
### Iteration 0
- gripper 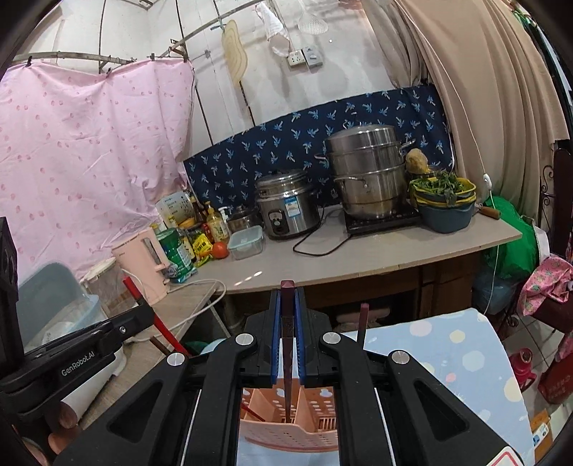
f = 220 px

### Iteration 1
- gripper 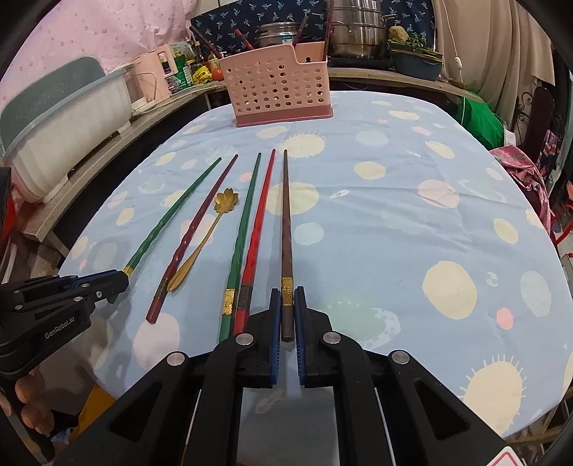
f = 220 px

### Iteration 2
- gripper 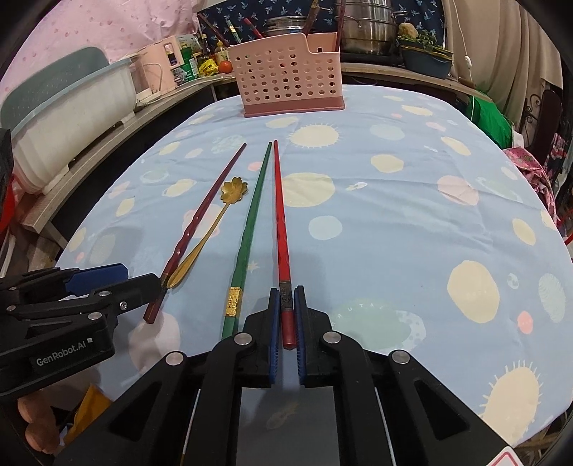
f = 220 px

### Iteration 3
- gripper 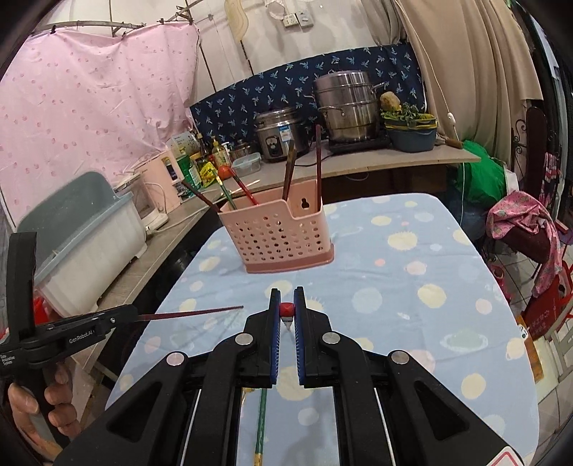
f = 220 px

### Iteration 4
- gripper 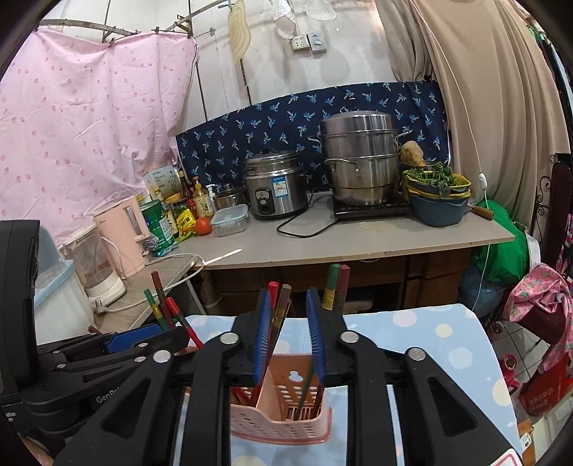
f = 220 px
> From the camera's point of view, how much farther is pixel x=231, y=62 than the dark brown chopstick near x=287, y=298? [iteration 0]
26.6 inches
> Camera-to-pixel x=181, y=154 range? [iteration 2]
11.8 inches
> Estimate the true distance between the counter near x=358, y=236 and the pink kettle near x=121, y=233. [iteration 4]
29.8 inches
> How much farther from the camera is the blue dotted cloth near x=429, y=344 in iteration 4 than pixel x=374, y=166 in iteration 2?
3.6 inches
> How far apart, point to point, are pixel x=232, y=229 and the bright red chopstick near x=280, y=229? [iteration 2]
1.6 inches
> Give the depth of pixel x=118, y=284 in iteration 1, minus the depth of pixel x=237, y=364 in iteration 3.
3.1 inches
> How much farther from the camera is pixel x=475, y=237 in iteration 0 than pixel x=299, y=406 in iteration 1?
16.4 inches
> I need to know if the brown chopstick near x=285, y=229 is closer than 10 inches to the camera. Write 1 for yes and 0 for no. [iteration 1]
1
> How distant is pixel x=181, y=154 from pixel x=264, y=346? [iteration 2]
12.7 inches
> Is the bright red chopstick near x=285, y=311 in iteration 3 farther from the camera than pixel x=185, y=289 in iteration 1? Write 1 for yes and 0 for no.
0
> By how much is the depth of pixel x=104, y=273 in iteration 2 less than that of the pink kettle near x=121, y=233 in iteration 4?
17.7 inches
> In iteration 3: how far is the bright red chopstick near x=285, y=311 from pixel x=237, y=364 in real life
1.9 inches
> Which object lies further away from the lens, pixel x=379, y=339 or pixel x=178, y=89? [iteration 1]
pixel x=178, y=89
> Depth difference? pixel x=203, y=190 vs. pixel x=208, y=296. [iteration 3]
23.8 inches
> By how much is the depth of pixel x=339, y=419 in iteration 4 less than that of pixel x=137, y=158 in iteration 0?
24.3 inches
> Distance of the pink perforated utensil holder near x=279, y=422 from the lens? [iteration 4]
6.5 inches
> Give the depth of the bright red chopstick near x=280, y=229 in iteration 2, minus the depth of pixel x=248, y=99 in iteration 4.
-34.1 inches
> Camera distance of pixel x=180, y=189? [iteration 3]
37.4 inches
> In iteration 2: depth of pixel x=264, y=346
3.0 inches
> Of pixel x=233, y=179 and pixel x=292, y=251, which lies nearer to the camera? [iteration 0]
pixel x=292, y=251
